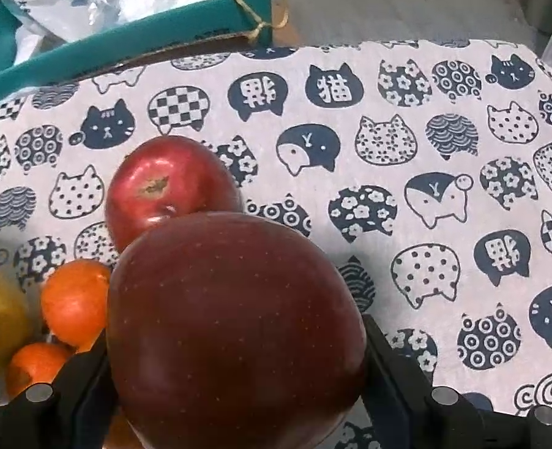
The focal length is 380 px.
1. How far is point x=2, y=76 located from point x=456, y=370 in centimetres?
Roughly 47.0 cm
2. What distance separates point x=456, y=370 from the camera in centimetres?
Roughly 17.3 cm
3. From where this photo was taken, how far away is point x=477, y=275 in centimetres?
Roughly 19.5 cm
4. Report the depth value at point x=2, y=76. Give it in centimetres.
Roughly 30.3 cm
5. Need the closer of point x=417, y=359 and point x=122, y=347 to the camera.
Point x=122, y=347
